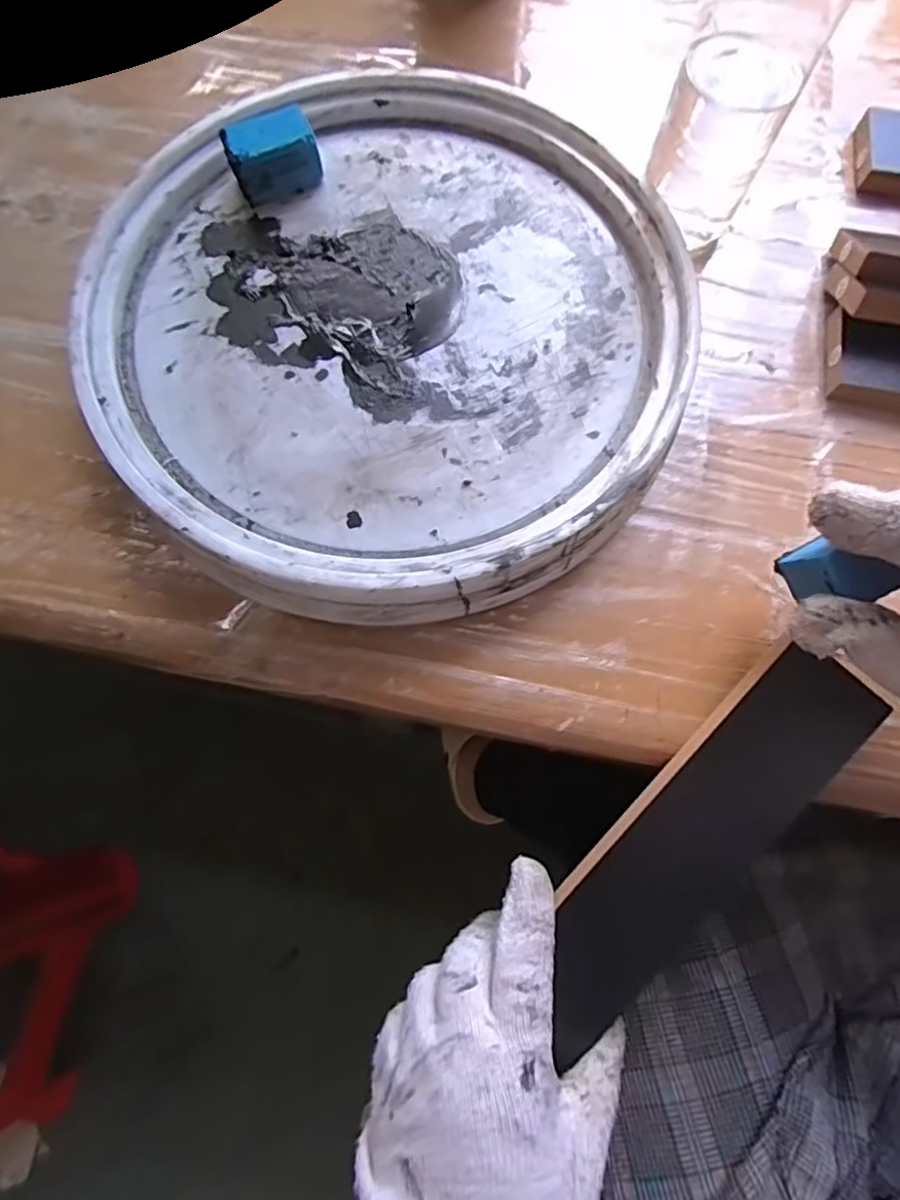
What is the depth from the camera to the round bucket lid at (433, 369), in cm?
30.0
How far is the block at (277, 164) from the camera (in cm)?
31.2
